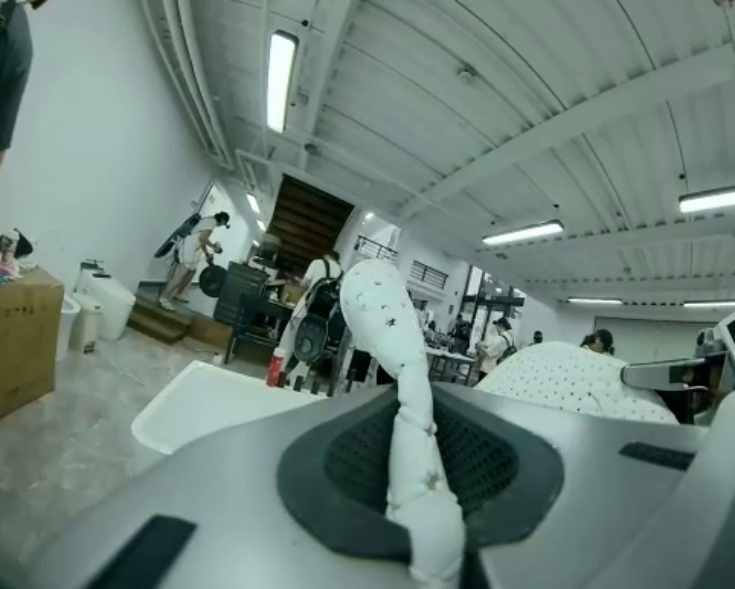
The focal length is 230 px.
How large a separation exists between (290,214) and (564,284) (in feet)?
18.28

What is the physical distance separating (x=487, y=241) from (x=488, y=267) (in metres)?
1.35

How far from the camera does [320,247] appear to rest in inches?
162.75

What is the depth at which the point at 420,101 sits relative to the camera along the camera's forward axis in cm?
147.9

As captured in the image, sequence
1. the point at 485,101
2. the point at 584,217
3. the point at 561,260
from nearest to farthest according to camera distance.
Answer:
1. the point at 485,101
2. the point at 584,217
3. the point at 561,260

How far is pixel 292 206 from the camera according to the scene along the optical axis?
3725 mm

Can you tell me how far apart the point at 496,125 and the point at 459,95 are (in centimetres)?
40.8

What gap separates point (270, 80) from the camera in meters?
1.29

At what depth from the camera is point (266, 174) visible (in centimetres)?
347.9

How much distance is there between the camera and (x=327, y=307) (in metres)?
2.24

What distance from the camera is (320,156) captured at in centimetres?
277.3

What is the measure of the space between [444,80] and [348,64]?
0.78m

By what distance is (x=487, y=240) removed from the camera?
281.3cm

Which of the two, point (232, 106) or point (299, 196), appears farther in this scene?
point (299, 196)

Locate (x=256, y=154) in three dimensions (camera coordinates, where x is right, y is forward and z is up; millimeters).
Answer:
(-1641, 2847, 1929)

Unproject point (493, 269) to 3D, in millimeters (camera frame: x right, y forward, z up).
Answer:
(2442, 4025, 468)

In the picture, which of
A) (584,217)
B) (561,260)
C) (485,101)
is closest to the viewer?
(485,101)

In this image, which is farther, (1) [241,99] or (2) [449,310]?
(2) [449,310]

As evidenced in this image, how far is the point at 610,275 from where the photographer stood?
2.68 m

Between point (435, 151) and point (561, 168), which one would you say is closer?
point (561, 168)

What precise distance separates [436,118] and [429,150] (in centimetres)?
44.3

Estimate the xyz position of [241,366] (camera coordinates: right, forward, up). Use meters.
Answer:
(-1.481, 2.571, -0.855)

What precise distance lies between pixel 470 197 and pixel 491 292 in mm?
2670
